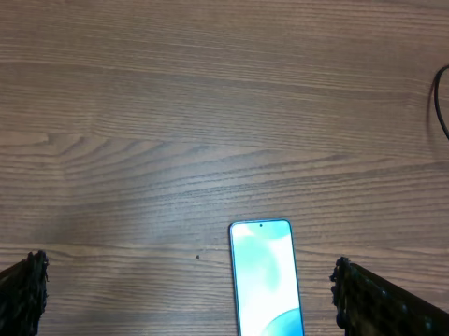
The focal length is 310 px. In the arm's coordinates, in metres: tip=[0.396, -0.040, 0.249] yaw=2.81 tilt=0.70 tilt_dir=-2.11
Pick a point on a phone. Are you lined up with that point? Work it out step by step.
Phone: at (264, 267)
Going straight down, the gripper lands at: (152, 249)
Error right in the picture ~ 0.126 m
Error up in the picture ~ -0.019 m
Picture right, in the arm's axes = (cos(yaw), sin(yaw)) = (cos(2.81), sin(2.81)) = (-0.946, 0.326)
Picture up, in the arm's axes = (-sin(yaw), cos(yaw)) = (-0.326, -0.946)
Move = error right * picture right + error up * picture up = 0.126 * (-0.946, 0.326) + (-0.019) * (-0.326, -0.946) = (-0.113, 0.059) m
Goal = tip + move = (0.396, -0.040) + (-0.113, 0.059) = (0.283, 0.019) m
Distance to move = sqrt((-0.113)**2 + 0.059**2) = 0.127 m
Lined up (within 0.02 m)? 0.127 >= 0.02, so no
